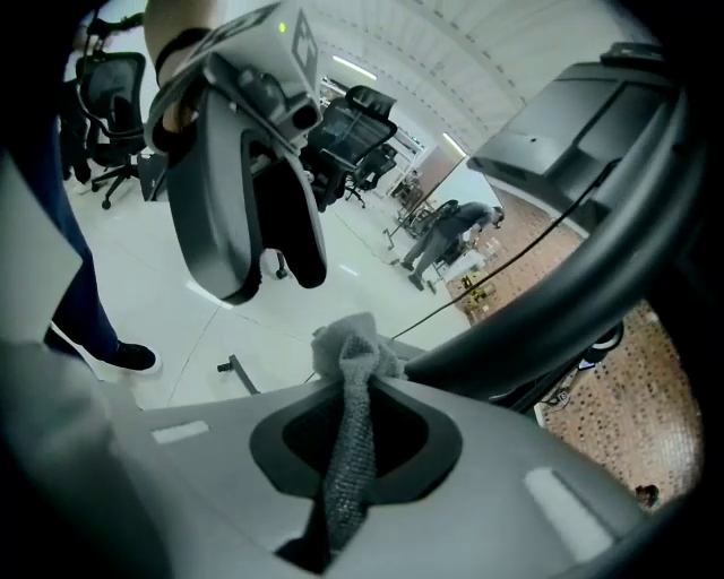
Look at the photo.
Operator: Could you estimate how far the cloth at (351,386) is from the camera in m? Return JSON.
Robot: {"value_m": 0.09}
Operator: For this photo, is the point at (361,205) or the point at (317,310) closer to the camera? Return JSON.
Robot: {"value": "point at (317,310)"}
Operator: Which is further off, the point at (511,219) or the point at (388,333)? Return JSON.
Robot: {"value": "point at (511,219)"}
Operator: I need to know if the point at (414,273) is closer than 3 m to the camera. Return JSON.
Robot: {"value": true}
